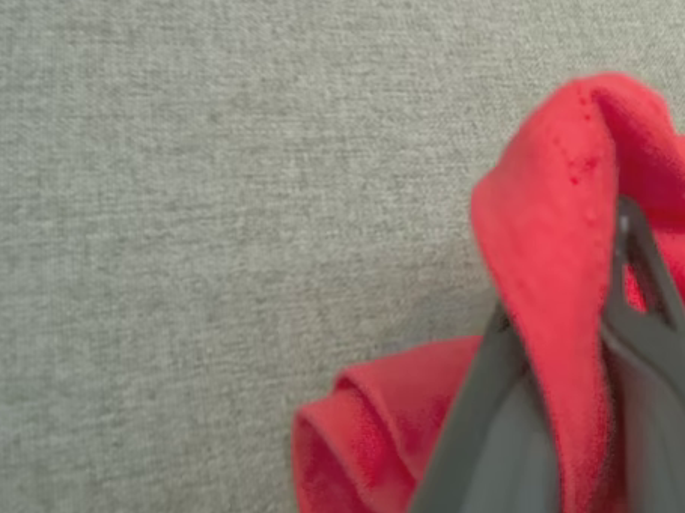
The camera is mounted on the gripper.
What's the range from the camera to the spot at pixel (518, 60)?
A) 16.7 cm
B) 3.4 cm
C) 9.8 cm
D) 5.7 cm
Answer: A
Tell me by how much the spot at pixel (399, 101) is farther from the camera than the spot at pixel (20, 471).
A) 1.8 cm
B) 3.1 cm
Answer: B
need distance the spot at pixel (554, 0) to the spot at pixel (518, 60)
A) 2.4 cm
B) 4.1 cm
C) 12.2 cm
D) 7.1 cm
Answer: A
